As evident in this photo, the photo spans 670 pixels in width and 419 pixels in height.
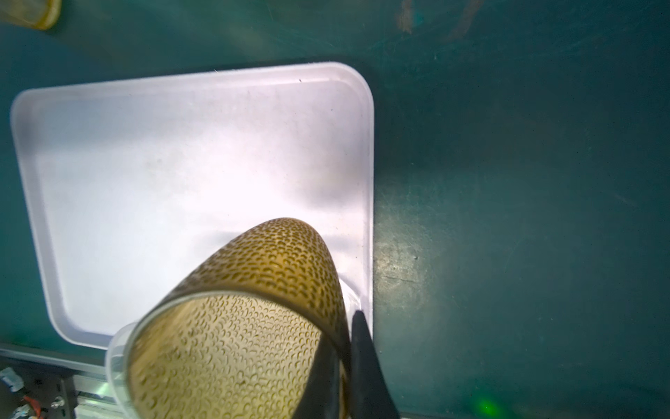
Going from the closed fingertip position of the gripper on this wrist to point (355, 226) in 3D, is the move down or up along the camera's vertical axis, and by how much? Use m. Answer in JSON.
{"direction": "up", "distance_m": 0.023}

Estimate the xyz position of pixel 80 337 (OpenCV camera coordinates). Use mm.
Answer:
(-311, 164, 287)

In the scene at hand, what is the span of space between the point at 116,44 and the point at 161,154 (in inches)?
4.29

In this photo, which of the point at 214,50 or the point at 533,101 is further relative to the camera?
the point at 214,50

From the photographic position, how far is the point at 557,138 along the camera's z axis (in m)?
0.17

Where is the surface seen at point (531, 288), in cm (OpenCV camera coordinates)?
(15.7, 7.2, 19.0)

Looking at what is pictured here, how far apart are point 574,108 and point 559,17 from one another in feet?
0.20

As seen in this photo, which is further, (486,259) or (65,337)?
(65,337)

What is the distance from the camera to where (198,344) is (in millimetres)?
98

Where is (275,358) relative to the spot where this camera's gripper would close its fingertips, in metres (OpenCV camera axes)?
(-0.028, 0.022, 0.016)

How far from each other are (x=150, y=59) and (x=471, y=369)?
399 mm

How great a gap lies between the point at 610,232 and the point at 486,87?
0.14 m

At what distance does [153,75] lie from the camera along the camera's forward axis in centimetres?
22.7

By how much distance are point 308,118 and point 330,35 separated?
6.4 cm

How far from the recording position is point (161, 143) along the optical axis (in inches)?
9.15

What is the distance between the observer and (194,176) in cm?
23.0

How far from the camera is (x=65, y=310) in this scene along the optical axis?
28.8cm

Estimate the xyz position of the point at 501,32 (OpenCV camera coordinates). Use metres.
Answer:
(0.120, -0.108, 0.171)

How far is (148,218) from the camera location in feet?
0.81

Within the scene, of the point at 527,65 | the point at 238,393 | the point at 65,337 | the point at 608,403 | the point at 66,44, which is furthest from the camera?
the point at 65,337

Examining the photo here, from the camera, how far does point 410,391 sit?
0.22m

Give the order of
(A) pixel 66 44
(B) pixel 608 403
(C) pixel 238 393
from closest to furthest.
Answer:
(C) pixel 238 393, (B) pixel 608 403, (A) pixel 66 44

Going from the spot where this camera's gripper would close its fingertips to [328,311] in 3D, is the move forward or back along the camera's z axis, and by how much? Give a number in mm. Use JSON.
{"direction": "back", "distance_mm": 18}

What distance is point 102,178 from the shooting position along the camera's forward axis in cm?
25.1

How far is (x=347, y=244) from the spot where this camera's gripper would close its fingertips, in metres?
0.12

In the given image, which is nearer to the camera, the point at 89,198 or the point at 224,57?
the point at 224,57

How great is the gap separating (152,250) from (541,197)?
1.197 ft
